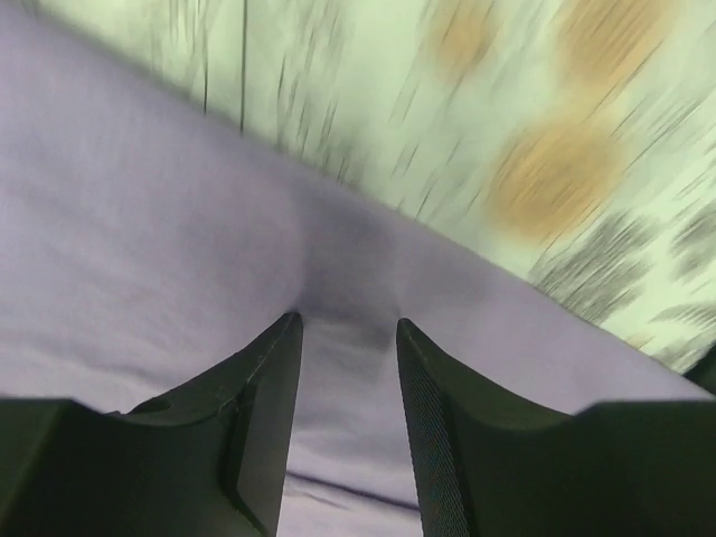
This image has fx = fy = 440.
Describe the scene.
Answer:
Two dark gripper fingers reach in from the bottom of a close-up, slightly blurry view. Below them is a plain, pale purple fabric with some creases. Beyond its diagonal edge is a pale surface patterned with orange and grey blotches.
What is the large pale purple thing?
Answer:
It looks like a piece of cloth with a few creases in it.
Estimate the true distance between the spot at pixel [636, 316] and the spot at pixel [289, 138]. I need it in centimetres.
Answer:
14.7 cm
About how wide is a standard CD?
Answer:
About 12 centimetres
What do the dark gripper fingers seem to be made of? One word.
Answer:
Plastic
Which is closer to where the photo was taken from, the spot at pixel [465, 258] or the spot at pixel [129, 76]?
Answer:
The spot at pixel [129, 76]
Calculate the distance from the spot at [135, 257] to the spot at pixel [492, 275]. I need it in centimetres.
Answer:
11.5 cm
